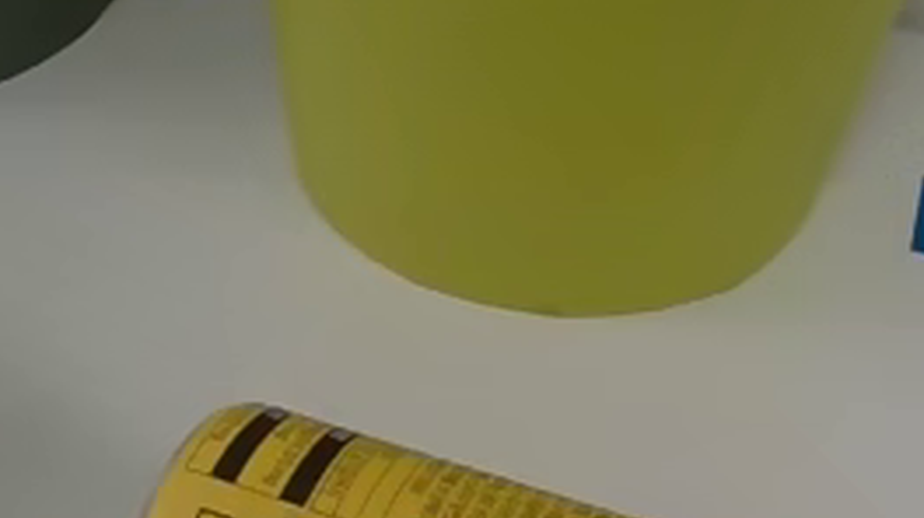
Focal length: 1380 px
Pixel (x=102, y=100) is 0 mm above the table.
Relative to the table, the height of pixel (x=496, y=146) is 53 mm.
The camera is 247 mm above the table.
